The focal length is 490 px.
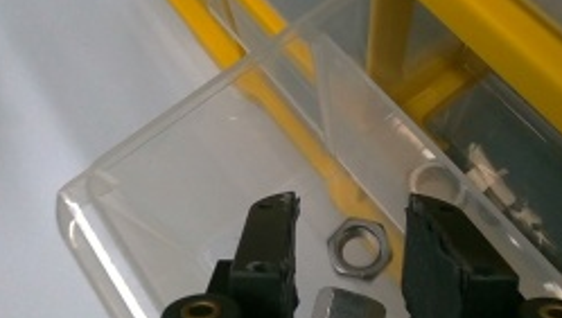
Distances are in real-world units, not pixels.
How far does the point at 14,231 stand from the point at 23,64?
13.7 centimetres

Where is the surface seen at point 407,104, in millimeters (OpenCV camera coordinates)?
(51, -22, 199)

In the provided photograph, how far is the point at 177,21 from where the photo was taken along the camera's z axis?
0.392 m

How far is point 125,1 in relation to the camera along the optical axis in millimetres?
408

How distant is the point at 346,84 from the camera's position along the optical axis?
0.131 meters

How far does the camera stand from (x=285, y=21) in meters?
0.220

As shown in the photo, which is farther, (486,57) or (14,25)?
(14,25)

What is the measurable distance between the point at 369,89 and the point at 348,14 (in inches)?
0.98

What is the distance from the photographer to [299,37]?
0.126 metres

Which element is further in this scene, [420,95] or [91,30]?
[91,30]

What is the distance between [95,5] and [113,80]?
0.077 m

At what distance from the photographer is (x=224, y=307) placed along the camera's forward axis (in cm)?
6.8

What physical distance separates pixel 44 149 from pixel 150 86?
0.087 m

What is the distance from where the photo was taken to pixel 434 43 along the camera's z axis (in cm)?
18.3

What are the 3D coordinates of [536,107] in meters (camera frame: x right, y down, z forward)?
(0.054, -0.011, 0.102)

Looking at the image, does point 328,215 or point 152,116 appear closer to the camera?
point 328,215

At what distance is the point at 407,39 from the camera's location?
0.540ft

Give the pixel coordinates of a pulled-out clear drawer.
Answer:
(165, 177)
